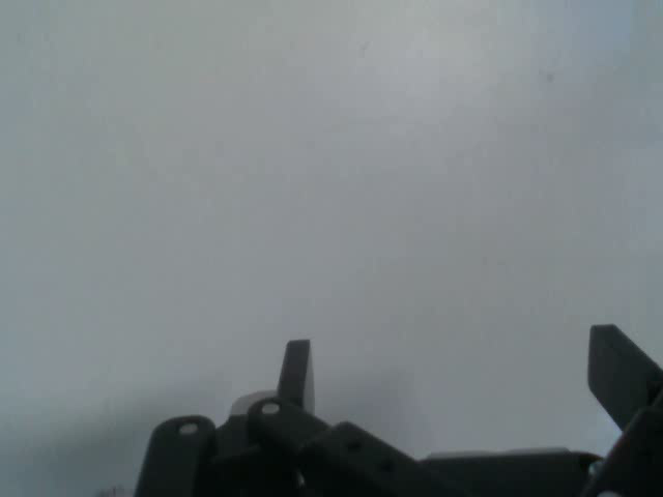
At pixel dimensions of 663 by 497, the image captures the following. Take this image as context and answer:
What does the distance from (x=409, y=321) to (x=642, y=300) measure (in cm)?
12.2

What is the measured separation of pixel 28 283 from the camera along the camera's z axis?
0.275m

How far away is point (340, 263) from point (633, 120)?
0.162m

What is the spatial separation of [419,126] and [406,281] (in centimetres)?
7.4

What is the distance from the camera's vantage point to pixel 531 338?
0.313 m

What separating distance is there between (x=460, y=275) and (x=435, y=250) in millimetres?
18

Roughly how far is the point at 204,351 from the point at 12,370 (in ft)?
0.269

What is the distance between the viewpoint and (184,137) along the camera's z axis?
0.280 meters

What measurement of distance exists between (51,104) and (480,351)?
227 millimetres

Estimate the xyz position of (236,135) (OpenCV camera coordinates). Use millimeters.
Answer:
(-43, -51, 284)

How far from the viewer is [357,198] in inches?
11.60

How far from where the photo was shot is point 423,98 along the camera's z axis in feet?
0.971

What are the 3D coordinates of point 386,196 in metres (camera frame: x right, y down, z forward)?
(0.026, -0.025, 0.297)

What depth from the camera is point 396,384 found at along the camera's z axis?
304mm

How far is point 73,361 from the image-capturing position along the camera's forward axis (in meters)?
0.280

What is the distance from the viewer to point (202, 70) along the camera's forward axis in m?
0.279

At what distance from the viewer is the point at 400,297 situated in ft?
0.989

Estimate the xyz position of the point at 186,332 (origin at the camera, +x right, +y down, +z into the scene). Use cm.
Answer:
(-6.6, 3.9, 28.7)
